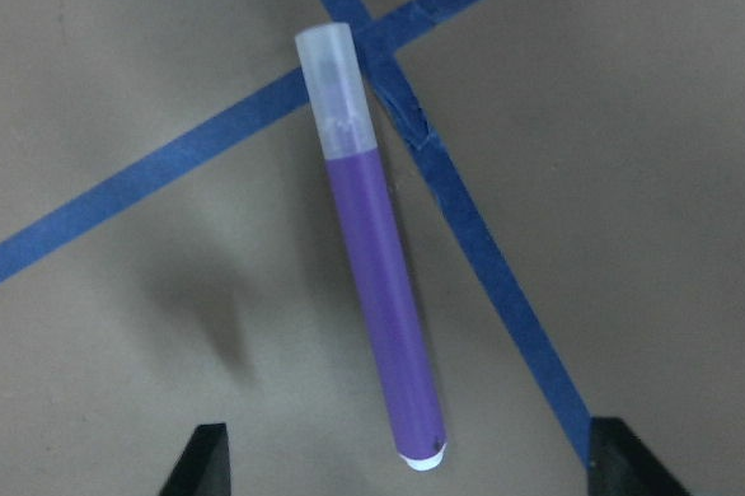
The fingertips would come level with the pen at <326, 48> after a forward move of 0.011 m.
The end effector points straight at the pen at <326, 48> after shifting 0.022 m left and 0.104 m up.
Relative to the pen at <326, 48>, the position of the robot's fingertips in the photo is lower.
